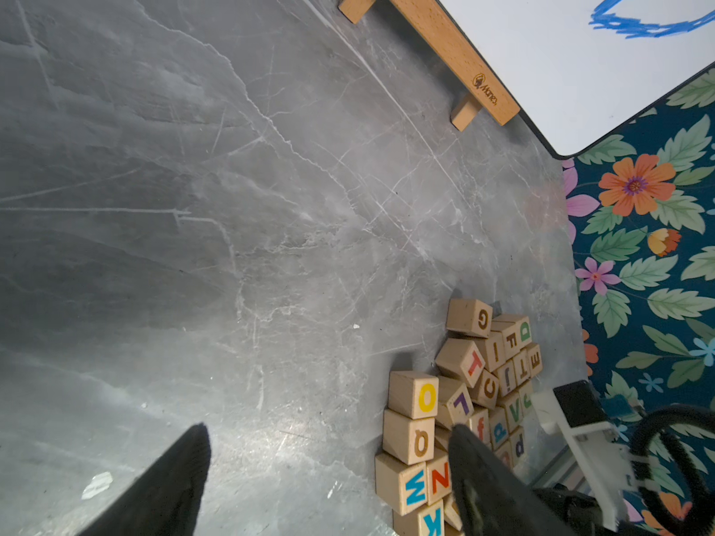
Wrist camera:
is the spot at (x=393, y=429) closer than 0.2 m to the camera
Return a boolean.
False
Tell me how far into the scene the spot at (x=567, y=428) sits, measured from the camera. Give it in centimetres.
24.8 cm
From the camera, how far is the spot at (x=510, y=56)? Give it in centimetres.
29.6 cm
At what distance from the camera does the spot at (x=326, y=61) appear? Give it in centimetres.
24.6 cm
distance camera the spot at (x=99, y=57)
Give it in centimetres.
15.3 cm
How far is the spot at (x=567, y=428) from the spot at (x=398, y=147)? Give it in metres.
0.261 m
